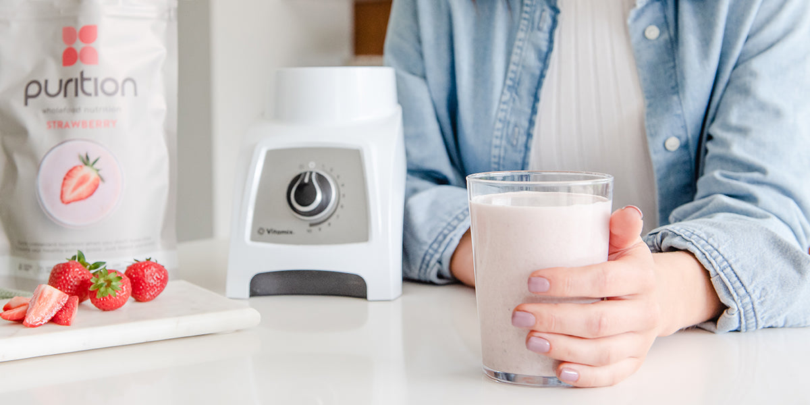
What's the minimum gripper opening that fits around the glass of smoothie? 3 inches
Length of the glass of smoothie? around 5 inches
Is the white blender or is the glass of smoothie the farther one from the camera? I think the white blender.
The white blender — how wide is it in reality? Best guess: 6 inches.
